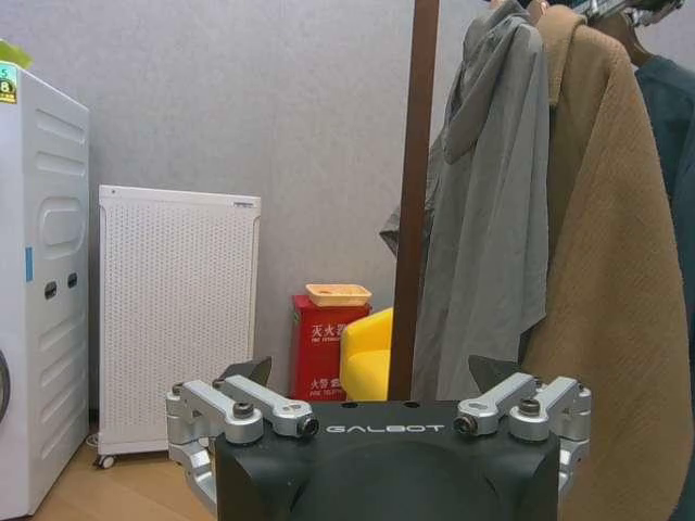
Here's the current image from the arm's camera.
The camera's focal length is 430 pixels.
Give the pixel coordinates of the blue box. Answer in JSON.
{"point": null}
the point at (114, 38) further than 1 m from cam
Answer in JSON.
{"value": true}
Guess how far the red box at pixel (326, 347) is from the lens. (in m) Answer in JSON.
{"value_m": 1.99}
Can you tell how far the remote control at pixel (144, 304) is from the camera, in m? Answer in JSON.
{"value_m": null}
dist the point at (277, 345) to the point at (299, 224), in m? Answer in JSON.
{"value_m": 0.61}
